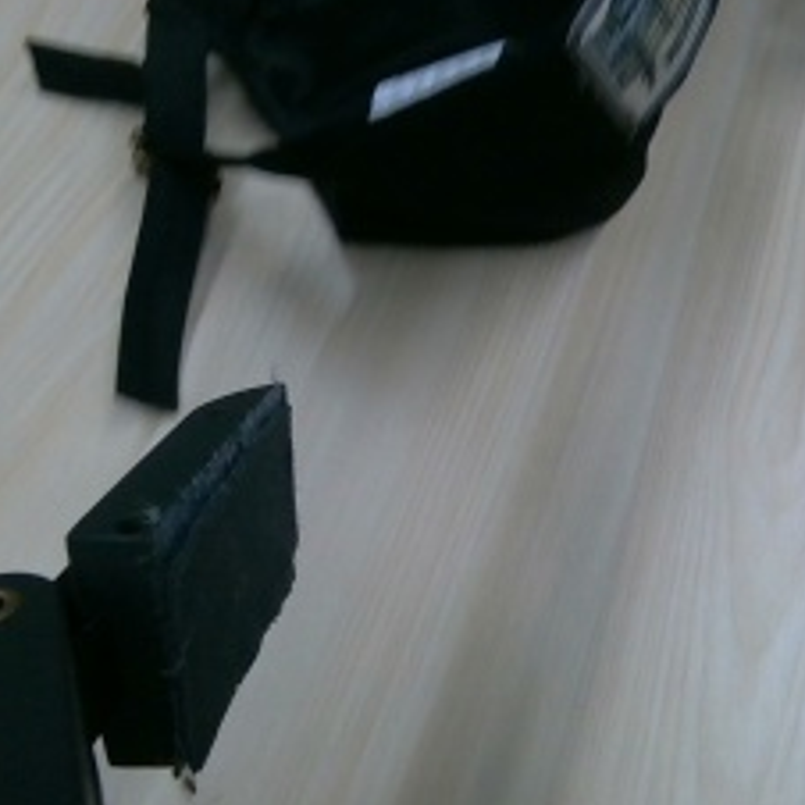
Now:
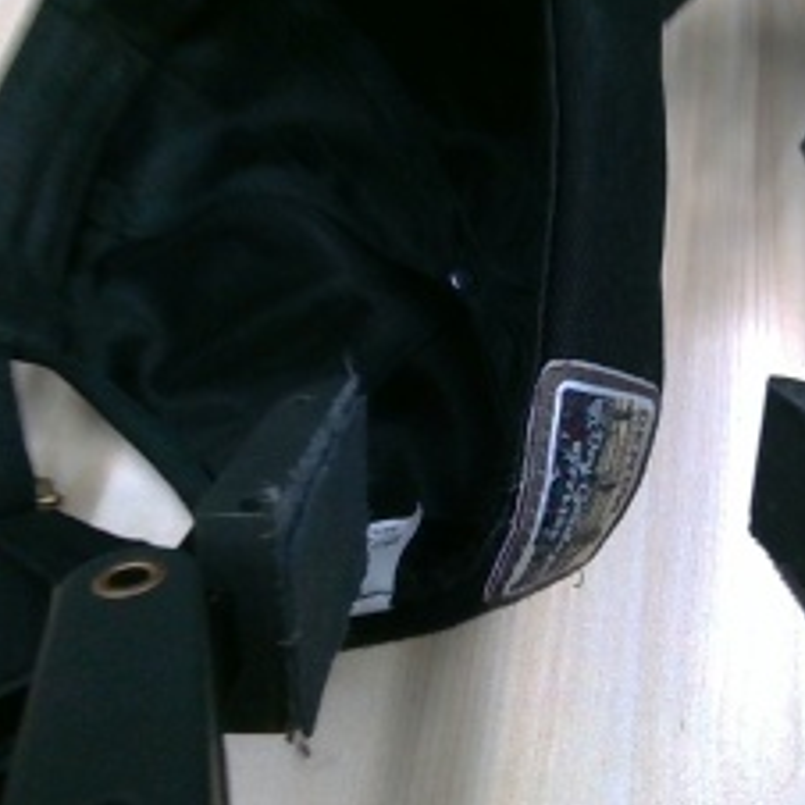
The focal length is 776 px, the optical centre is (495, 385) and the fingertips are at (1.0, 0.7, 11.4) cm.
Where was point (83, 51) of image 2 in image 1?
out of view
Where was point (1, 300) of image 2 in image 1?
[204, 9]
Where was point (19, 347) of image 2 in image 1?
[213, 42]
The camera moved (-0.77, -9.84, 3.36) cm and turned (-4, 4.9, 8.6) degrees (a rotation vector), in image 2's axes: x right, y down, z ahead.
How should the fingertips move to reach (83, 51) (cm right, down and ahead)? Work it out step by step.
Match in image 1: out of view, so can't triangulate
Depth by eye ≈ 18.6 cm
Right of the camera ≈ -10.0 cm
Down from the camera ≈ -8.1 cm
Offset = (right, down, depth) - fingertips = (-10.0, -8.1, 18.6) - (1.0, 0.7, 11.4) = (-11.0, -8.8, 7.2) cm
Between the fingers? no
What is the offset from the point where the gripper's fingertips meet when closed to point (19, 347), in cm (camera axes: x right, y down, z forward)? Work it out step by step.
Match in image 1: (213, 42)
Lens distortion: small
Without the rotation = (213, 42) rotated by (4, -4.9, -8.6) degrees = (68, 15)
Disparity in y = 15 - 347 = -332 px
Pixels from centre = 15 - 385 = -370 px
Depth = (focal length * move down - pixels from centre * move ahead) / disparity = (776 * (-9.84) - (-370) * 3.36) / (-332) = (-7635.84 - (-1243.2)) / (-332) = -6392.64 / (-332) = 19.3 cm
Right of the camera ≈ -12.0 cm
Down from the camera ≈ -1.0 cm
Offset = (right, down, depth) - fingertips = (-12.0, -1.0, 19.3) - (1.0, 0.7, 11.4) = (-13.0, -1.7, 7.9) cm
Between the fingers? no
